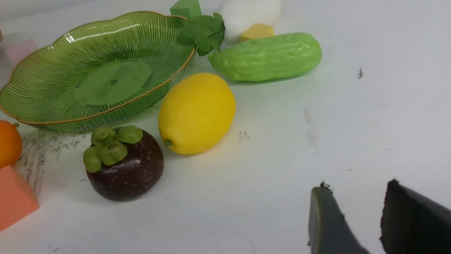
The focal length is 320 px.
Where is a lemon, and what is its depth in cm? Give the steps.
Position in the image: (196, 115)
Edges: (165, 144), (226, 83)
Span in the image = sqrt((226 - 165)^2 + (144 - 83)^2) = 86 px
Actual span ≈ 8.0 cm
Distance from the camera = focal length * actual span / span in the image = 320 * 8.0 / 86 = 29.8 cm
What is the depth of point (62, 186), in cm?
31.0
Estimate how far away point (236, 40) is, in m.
0.38
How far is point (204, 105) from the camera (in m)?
0.28
